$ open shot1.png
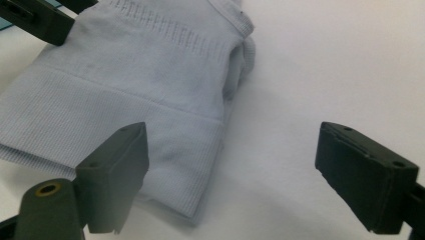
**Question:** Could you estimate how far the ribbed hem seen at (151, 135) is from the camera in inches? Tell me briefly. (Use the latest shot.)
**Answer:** I'd estimate 5.2 inches.

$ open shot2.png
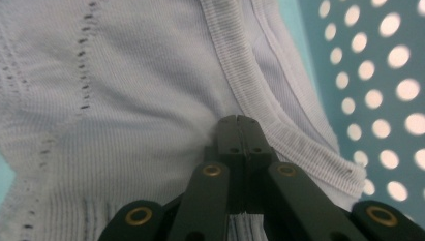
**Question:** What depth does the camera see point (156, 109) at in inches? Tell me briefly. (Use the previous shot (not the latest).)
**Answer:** I'd estimate 5.5 inches.

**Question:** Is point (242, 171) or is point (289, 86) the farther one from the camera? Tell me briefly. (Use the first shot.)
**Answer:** Point (289, 86), I'd say.

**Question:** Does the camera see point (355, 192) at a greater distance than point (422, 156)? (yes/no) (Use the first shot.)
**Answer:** No.

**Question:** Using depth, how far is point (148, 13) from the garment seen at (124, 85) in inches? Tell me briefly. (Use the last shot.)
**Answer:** They're about 1.5 inches apart.

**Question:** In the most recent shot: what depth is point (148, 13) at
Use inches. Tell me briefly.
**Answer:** The camera is 4.3 inches from point (148, 13).

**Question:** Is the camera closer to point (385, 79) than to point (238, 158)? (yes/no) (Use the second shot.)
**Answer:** No.

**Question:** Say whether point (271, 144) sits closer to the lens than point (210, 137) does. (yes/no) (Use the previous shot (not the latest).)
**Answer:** No.

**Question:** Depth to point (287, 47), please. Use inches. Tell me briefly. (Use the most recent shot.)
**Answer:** It's roughly 5.4 inches from the lens.

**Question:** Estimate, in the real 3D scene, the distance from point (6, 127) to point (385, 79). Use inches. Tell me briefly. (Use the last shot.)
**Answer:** I'd say 6.6 inches.

